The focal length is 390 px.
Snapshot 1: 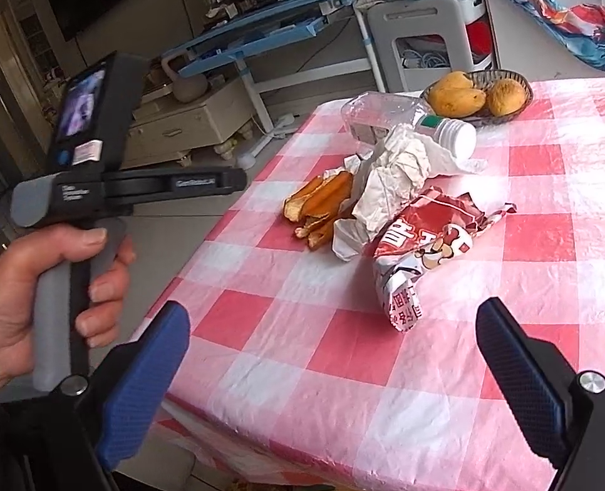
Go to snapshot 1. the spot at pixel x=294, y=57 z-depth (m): 1.576
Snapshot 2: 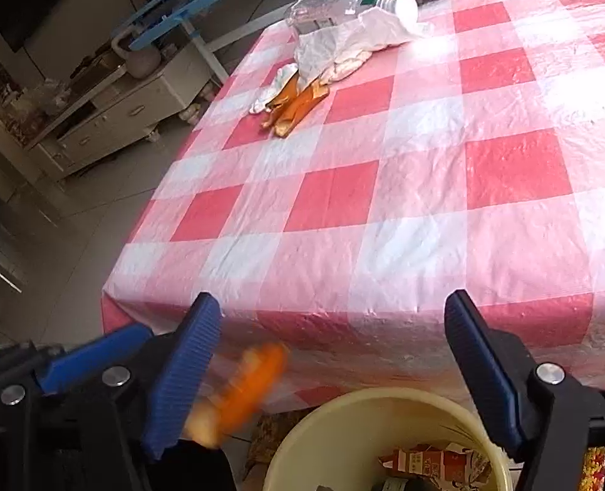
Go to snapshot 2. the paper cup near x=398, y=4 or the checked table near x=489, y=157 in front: checked table
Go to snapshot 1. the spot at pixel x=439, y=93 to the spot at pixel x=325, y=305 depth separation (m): 0.120
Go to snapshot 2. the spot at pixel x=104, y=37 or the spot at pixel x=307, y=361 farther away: spot at pixel x=104, y=37
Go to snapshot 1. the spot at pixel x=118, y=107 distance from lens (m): 0.201
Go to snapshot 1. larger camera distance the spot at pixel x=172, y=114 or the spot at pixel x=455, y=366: spot at pixel x=172, y=114
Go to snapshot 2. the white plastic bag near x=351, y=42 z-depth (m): 0.288
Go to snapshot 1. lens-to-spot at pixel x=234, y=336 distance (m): 0.291
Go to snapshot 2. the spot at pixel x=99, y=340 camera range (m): 0.161
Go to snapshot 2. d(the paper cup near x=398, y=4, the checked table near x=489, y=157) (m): 0.203
